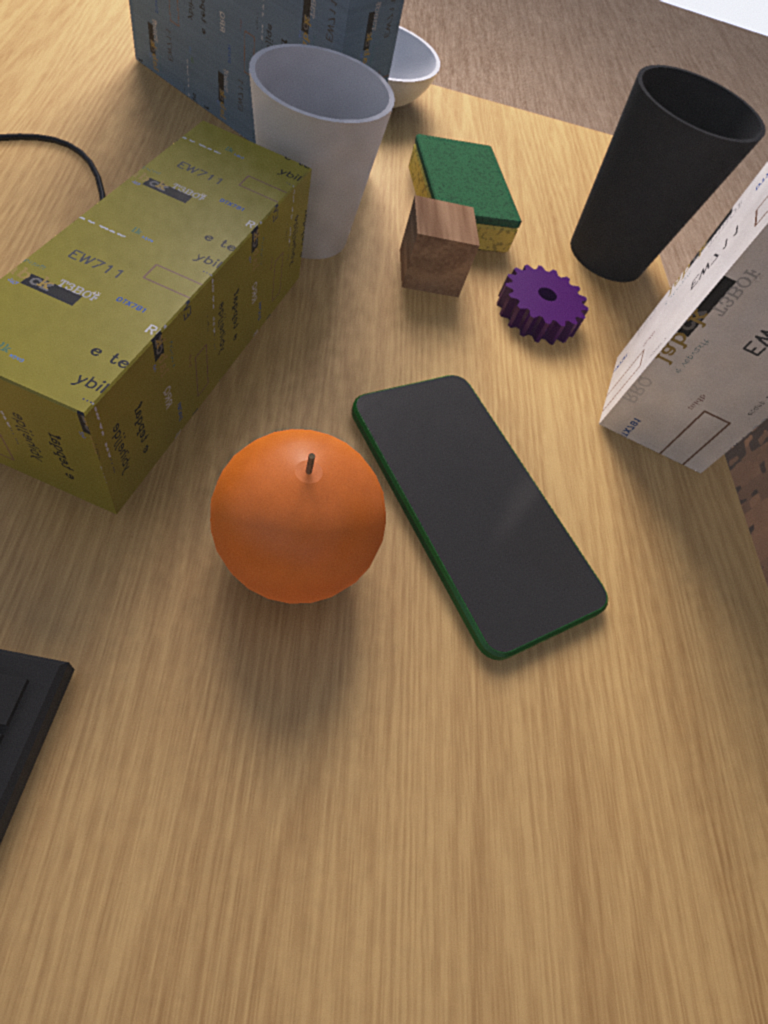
how far apart the box at (144, 311) and the cup at (318, 137)
A rough figure will do. 152 millimetres
depth from camera for the box at (144, 311)
A rough figure will do. 237 millimetres
How far does the cup at (318, 137) lie from the point of view of this shot? A rough figure will do. 310 millimetres
Quick one: depth of the sponge at (467, 185)? A rough figure will do. 424 millimetres
How far is pixel (371, 98) beyond pixel (34, 966) as seen from the camera? A rough figure will do. 163 millimetres
How far is pixel (442, 403) away from the sponge at (467, 185)? A rough figure will do. 198 millimetres
